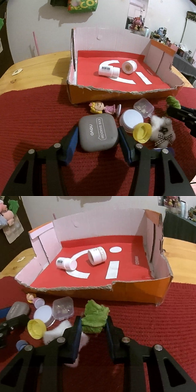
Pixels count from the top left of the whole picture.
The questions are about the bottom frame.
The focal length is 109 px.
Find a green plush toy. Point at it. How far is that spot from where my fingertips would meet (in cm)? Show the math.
Where the fingertips would meet: pixel (93, 321), depth ≈ 12.9 cm
Green plush toy: pixel (95, 318), depth ≈ 10.7 cm
Ahead = object depth − fingertip depth = 10.7 − 12.9 = -2.2 cm
Right of the fingertips ≈ 0.2 cm
Down from the fingertips ≈ -0.9 cm
Straight-line distance = √(ahead² + right² + down²) = √((-2.2)² + 0.2² + (-0.9)²) = 2.4 cm
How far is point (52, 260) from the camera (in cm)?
30.3
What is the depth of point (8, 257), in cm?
101.2
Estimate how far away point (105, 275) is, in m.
0.20
